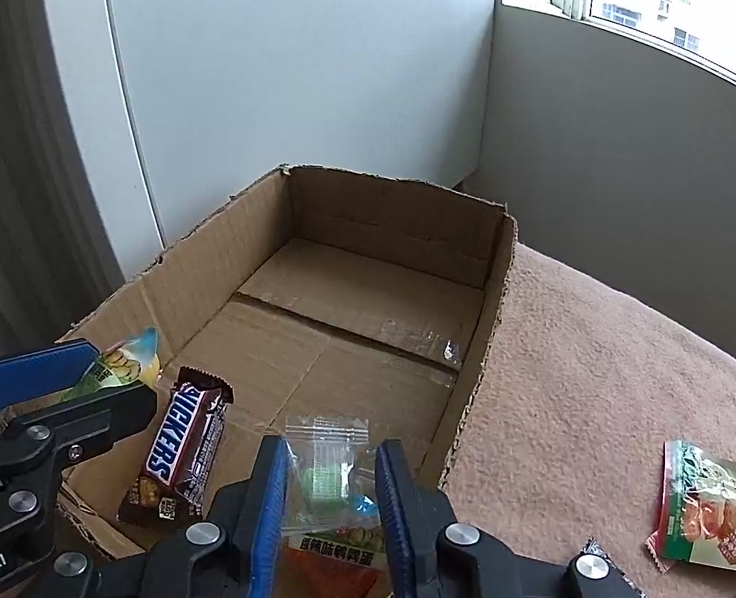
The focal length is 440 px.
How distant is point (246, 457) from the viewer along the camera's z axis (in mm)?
188

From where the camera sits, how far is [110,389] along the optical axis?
0.118 metres

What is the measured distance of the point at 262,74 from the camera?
0.290 m

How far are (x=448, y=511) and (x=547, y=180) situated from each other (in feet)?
2.371

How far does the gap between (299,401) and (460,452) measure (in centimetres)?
8.5

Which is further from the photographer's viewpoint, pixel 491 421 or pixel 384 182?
pixel 384 182

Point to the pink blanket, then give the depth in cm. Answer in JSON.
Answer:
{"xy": [609, 353], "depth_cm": 25.3}

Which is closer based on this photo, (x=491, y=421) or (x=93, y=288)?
(x=491, y=421)

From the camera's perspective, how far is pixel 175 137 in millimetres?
251

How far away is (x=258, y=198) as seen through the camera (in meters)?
0.278

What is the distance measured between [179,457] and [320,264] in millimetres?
172

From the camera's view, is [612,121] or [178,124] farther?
[612,121]

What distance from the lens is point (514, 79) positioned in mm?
632

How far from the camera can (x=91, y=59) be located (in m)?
0.171

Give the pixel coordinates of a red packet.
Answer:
(708, 513)

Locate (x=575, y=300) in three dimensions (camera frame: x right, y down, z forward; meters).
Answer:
(0.149, -0.002, 0.290)

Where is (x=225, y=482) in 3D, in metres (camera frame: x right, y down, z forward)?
(-0.063, 0.082, 0.175)

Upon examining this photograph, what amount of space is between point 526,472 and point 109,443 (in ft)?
0.595

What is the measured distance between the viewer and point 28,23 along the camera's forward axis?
145 millimetres
